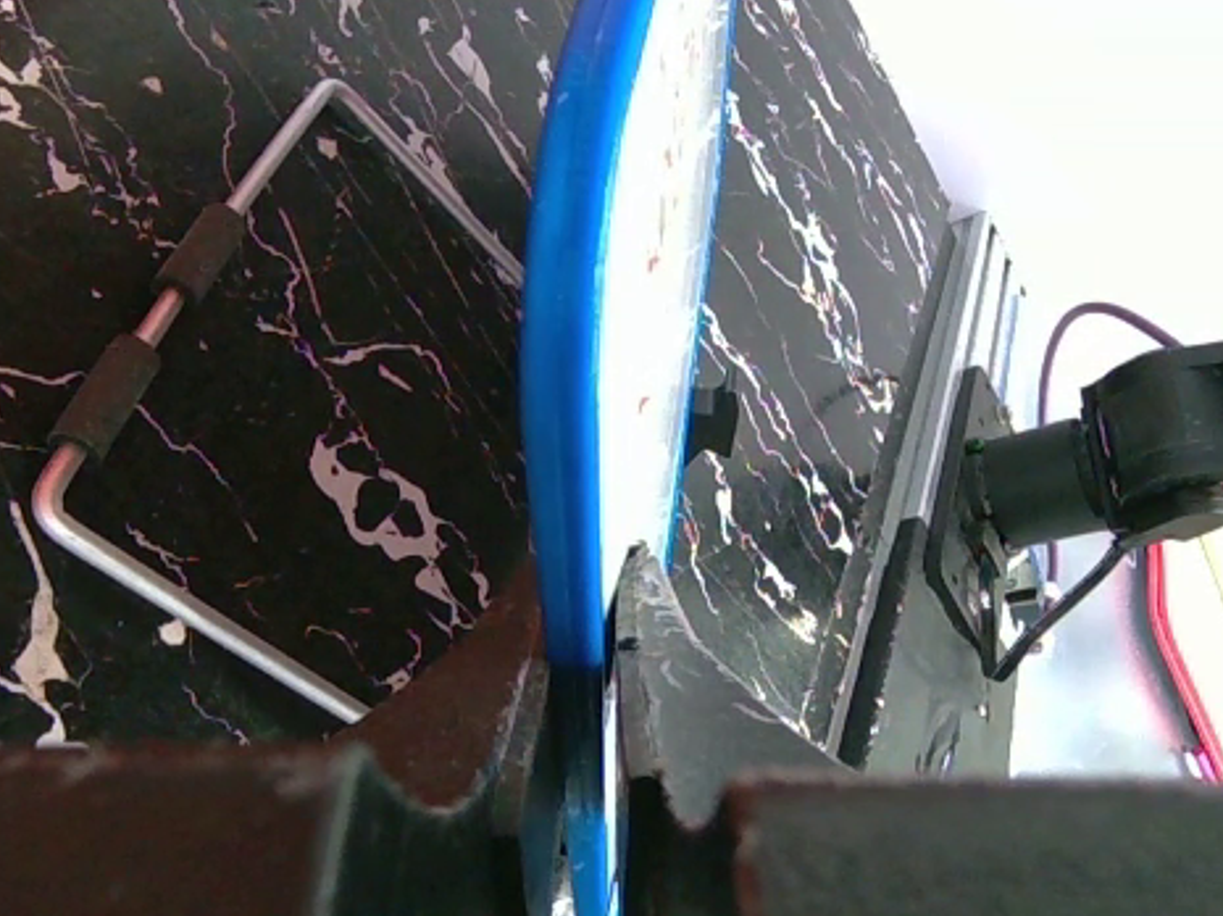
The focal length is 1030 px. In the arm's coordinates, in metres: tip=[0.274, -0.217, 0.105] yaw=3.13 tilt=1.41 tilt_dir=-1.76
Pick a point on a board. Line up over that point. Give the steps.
Board: pixel (598, 359)
Spot straight below the gripper: (228, 683)
Offset right in the image ≈ -0.054 m (as if seen from straight overhead; perspective puts the point's pixel right of the landing spot)
Offset up in the image ≈ -0.008 m (as if seen from straight overhead; perspective puts the point's pixel above the landing spot)
Image right, in the arm's axes = (cos(yaw), sin(yaw)) = (cos(3.13), sin(3.13)) = (-1.000, 0.012)
Image up, in the arm's axes = (-sin(yaw), cos(yaw)) = (-0.012, -1.000)
Move = offset right × image right + offset up × image up = -0.054 × (-1.000, 0.012) + (-0.008) × (-0.012, -1.000) = (0.054, 0.007) m
Goal = tip + move = (0.274, -0.217) + (0.054, 0.007) = (0.328, -0.210) m
Distance to move = √(0.054² + 0.007²) = 0.054 m
Lined up before moving (within 0.02 m)? 0.054 ≥ 0.02, so no
